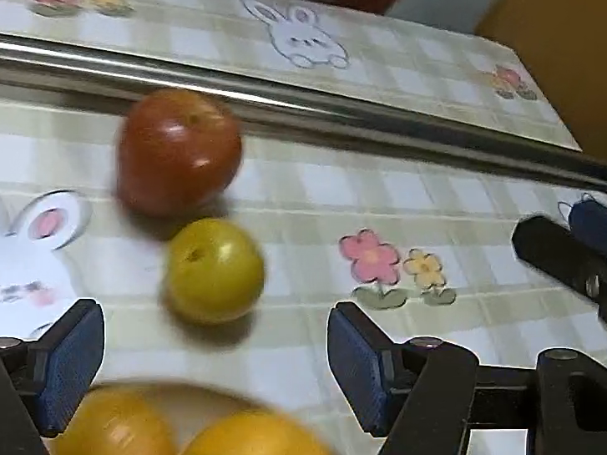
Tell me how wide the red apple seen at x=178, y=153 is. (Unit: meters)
0.061 m
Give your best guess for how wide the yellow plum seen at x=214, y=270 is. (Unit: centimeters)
I'd say 4.7 cm.
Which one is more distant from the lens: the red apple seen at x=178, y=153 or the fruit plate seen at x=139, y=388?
the red apple
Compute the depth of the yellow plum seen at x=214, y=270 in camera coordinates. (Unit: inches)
Its depth is about 10.7 in.
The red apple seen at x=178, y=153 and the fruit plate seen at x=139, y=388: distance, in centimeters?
It comes to 11.2 cm.
